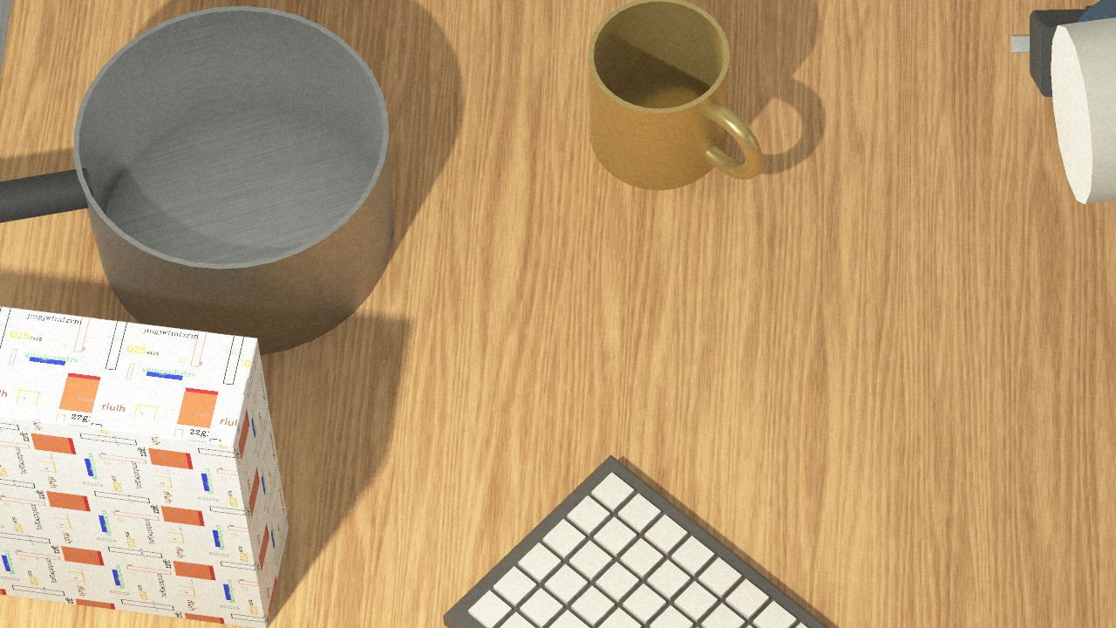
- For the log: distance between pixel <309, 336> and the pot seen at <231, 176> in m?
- 0.12 m
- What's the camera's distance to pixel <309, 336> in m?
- 2.19 m
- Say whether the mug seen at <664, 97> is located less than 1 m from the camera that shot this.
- No
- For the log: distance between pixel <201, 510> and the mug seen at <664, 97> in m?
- 0.42 m
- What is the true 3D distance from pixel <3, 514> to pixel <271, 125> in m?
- 0.33 m
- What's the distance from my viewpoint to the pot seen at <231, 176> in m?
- 2.25 m
